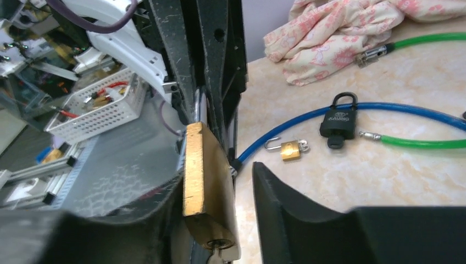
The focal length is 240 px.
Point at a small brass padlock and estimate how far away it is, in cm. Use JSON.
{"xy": [292, 148], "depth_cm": 42.3}
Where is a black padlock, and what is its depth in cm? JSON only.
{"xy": [337, 129], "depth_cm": 39.2}
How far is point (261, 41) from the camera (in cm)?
69.9
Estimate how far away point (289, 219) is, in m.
0.063
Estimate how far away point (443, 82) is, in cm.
40.0
